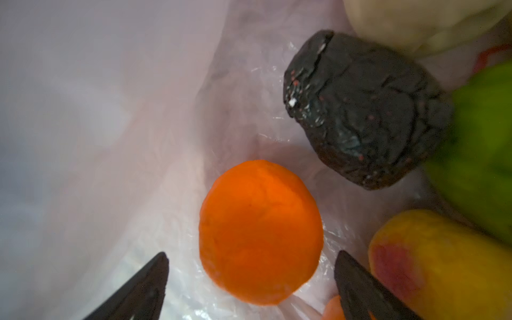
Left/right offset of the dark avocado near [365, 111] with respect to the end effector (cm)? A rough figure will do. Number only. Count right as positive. +4
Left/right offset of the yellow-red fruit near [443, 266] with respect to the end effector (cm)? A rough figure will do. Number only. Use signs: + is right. +8
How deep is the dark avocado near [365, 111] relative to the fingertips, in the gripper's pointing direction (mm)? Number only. 8
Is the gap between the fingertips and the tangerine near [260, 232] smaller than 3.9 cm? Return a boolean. True
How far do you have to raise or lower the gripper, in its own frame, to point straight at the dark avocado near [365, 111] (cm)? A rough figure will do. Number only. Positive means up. +7
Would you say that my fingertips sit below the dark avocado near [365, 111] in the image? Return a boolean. True
